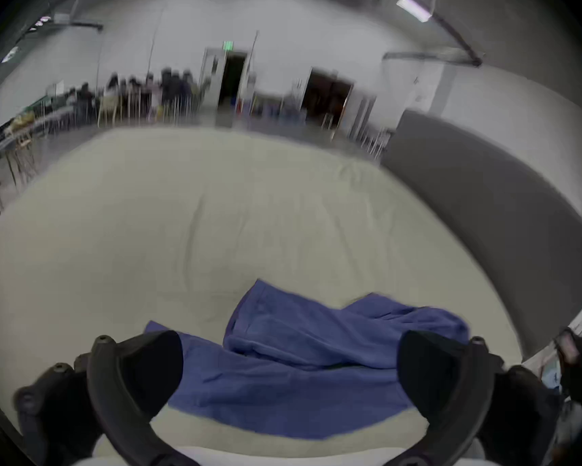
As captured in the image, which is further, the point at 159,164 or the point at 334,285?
the point at 159,164

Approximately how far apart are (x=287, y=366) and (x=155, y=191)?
1.546 feet

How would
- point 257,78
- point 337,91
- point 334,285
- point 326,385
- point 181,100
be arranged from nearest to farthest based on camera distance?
point 326,385
point 334,285
point 181,100
point 257,78
point 337,91

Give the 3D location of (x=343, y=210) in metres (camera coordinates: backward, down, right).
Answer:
(-0.566, -0.069, 0.157)

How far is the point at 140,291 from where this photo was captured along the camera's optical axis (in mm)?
220

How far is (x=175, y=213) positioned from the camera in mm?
362

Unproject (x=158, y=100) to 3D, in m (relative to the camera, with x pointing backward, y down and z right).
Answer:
(-2.881, -2.896, -2.840)

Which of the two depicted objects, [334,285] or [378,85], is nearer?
[334,285]

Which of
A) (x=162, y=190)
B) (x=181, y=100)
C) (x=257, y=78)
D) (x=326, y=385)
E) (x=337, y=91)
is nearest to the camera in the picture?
(x=326, y=385)

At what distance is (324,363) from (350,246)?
11.10 inches

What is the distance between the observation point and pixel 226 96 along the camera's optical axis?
537.5 cm

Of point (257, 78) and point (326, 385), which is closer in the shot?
point (326, 385)

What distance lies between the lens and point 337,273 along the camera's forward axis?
0.362 metres

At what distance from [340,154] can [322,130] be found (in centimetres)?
539.3

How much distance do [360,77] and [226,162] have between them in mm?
7569

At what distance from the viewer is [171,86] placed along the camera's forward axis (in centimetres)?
280.6

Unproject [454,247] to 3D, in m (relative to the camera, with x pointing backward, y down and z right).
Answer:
(-0.645, 0.057, 0.708)

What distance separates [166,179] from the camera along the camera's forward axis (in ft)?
1.471

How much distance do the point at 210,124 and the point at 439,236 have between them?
3807 millimetres

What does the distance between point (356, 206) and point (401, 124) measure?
3.156 ft

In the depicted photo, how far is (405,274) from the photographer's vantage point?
42.0 centimetres

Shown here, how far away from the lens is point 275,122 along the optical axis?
4.646 m

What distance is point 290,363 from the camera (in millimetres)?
203
